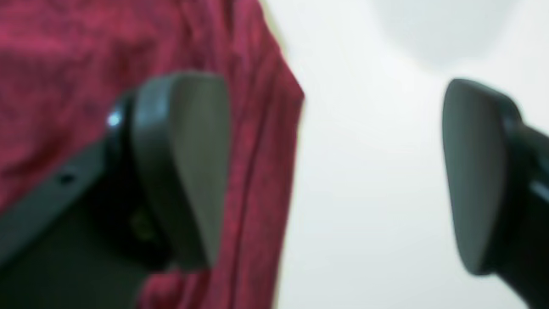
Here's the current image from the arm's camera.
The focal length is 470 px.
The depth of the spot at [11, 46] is 0.208 m.
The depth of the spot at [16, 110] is 0.200 m.
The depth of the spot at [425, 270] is 0.184 m.
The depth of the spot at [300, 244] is 0.186 m.
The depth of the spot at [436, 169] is 0.197 m.
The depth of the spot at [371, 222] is 0.189 m.
